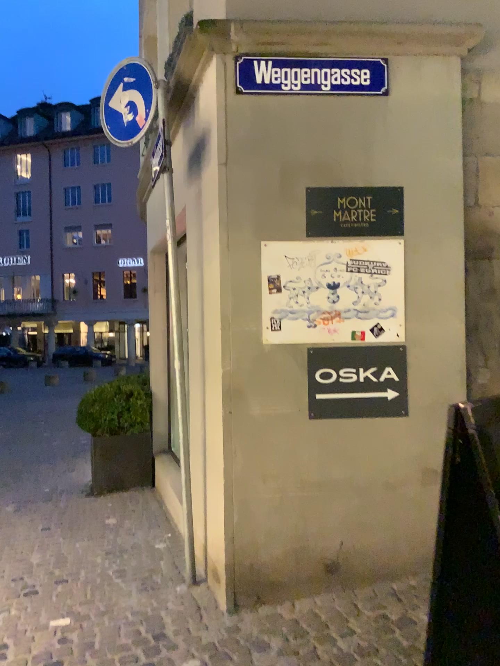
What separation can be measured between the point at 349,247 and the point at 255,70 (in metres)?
1.09

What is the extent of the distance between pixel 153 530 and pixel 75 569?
78 centimetres

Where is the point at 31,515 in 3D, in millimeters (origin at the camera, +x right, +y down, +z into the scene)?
(-1894, 1650, 4805)

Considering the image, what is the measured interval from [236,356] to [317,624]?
4.57ft

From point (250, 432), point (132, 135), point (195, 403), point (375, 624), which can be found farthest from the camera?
point (132, 135)

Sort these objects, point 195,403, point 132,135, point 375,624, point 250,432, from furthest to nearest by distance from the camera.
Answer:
point 132,135 > point 195,403 > point 250,432 > point 375,624

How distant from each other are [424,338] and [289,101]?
1514 mm

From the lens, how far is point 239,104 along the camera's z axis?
119 inches

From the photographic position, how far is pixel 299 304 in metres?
3.04

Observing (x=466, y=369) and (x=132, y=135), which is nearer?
(x=466, y=369)

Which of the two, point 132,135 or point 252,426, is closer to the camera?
point 252,426

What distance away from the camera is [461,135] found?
126 inches

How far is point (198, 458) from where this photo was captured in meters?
3.23

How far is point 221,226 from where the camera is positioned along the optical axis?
302cm

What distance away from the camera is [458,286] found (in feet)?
10.2

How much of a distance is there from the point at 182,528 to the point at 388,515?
51.8 inches

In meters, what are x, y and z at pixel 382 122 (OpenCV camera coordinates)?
(0.75, -1.14, 3.08)

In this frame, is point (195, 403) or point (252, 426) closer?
point (252, 426)

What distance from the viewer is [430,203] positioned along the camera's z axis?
3.10 meters

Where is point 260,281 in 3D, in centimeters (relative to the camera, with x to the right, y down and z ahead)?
(6, -25, 303)

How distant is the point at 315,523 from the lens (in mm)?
3041

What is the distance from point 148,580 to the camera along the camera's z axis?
11.5 ft

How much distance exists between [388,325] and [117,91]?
226cm
